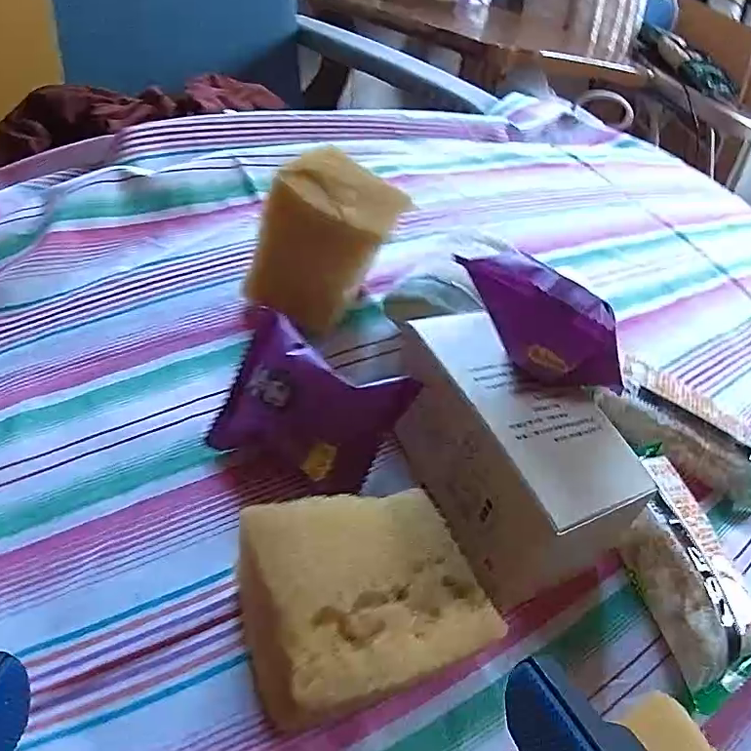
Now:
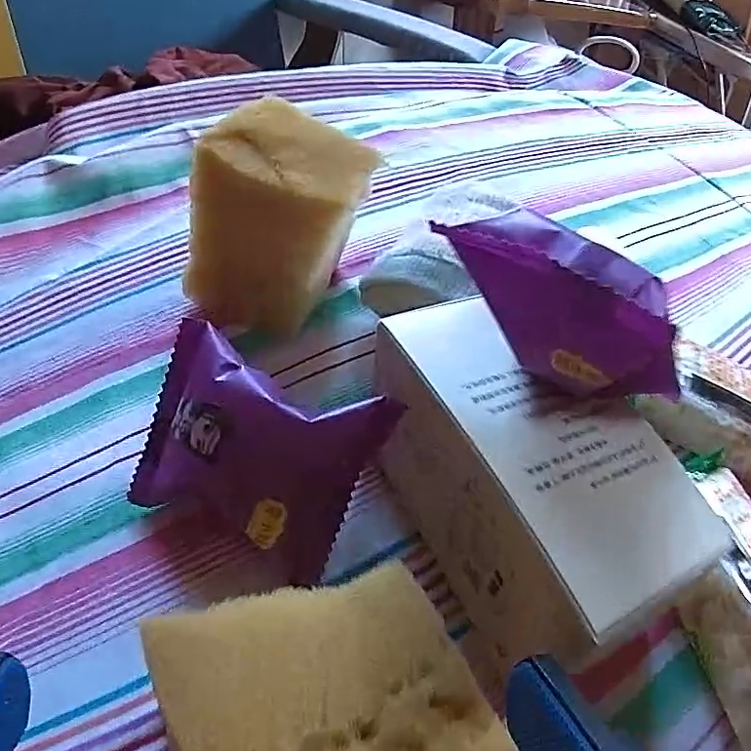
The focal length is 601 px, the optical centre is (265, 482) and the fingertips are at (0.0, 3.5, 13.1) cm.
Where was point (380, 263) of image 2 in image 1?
[401, 284]
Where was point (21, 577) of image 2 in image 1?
[111, 499]
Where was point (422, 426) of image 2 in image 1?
[435, 398]
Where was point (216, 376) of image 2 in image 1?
[287, 352]
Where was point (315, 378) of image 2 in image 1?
[347, 368]
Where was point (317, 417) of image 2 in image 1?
[362, 385]
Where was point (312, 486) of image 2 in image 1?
[354, 436]
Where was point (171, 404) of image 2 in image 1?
[247, 371]
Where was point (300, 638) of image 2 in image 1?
[353, 527]
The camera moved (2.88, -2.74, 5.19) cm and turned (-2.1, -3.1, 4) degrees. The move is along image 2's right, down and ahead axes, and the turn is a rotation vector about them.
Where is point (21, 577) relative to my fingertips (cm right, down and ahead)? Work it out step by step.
Match in image 1: (111, 499)
Lens distortion: too large to triangulate
Depth ≈ 16.8 cm
Right of the camera ≈ -7.3 cm
Down from the camera ≈ 2.8 cm
From the fingertips = (right, down, depth) - fingertips = (-7.3, 2.8, 16.8) - (0.0, 3.5, 13.1) = (-7.3, -0.7, 3.7) cm
Between the fingers? no
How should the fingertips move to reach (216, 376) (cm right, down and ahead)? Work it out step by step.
Match in image 1: (287, 352)
Lens distortion: small
Corrected for the turn = (287, 352) rotated by (2.1, 3.1, -4) degrees = (310, 326)
Shift in x = 310 - 216 = 94 px
Pixels from centre = 310 - 265 = 45 px
Depth = (focal length × move right - pixels from centre × move ahead) / shift = (601 × 2.88 - 45 × 5.19) / 94 = (1730.88 - 233.55) / 94 = 1497.33 / 94 = 15.9 cm
Right of the camera = (x - centre x) × depth / focal length = (216 - 265) × 15.9 / 601 = -1.3 cm
Down from the camera = (y - centre y) × depth / focal length = (376 - 482) × 15.9 / 601 = -2.8 cm
From the fingertips = (right, down, depth) - fingertips = (-1.3, -2.8, 15.9) - (0.0, 3.5, 13.1) = (-1.3, -6.3, 2.8) cm
Between the fingers? no
